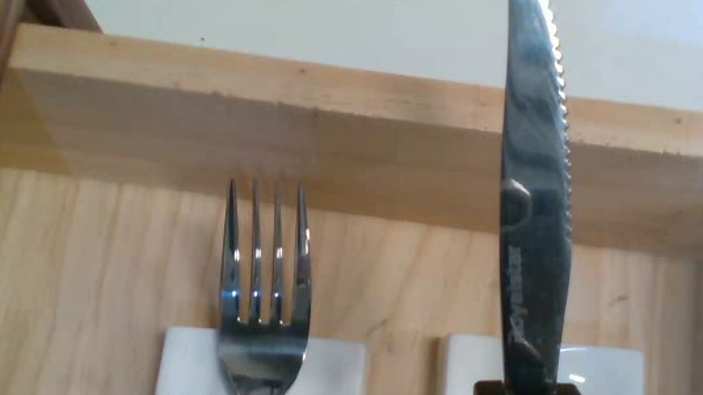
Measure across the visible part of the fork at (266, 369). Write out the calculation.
Physical span ≈ 2.8 cm
Endpoints: (219, 367), (299, 371)
Span in the image = sqrt((299 - 219)^2 + (371 - 367)^2) = 80 px
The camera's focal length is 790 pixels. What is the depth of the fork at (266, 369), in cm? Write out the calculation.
Distance = focal length * physical span / span in the image = 790 * 2.8 / 80 = 27.6 cm
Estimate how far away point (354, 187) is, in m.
0.290
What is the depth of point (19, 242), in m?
0.314
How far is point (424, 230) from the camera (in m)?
0.320
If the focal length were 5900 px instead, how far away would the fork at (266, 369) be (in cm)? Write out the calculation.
Distance = focal length * physical span / span in the image = 5900 * 2.8 / 80 = 206.5 cm
